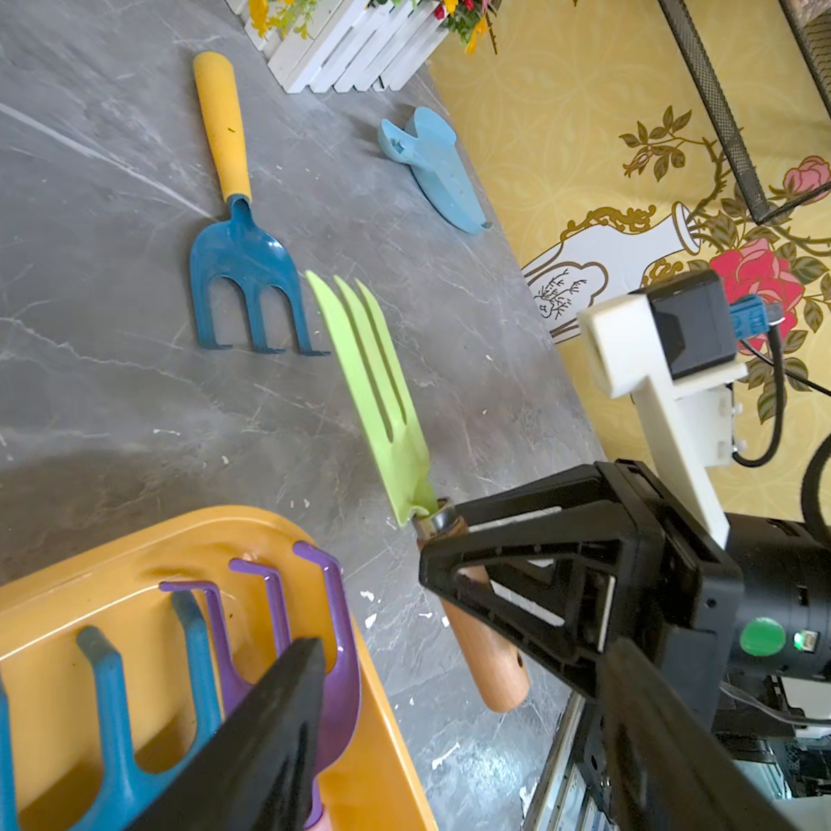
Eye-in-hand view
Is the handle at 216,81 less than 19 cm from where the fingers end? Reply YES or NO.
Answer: NO
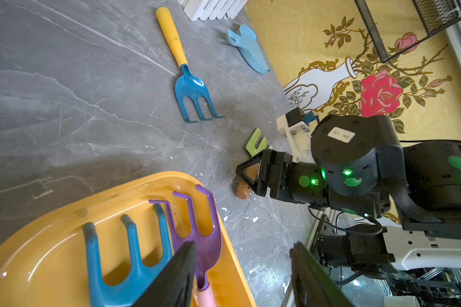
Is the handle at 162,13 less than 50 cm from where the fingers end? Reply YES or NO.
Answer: YES
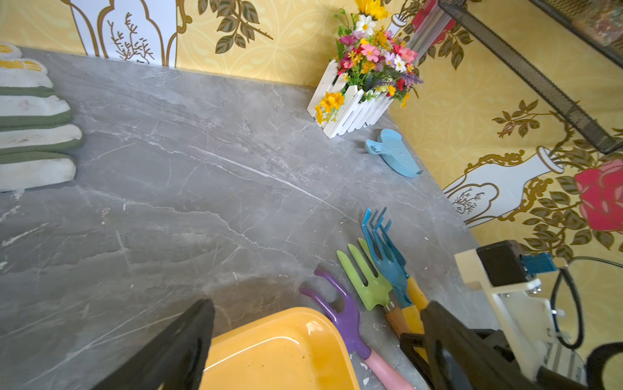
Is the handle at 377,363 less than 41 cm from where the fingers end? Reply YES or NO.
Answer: YES
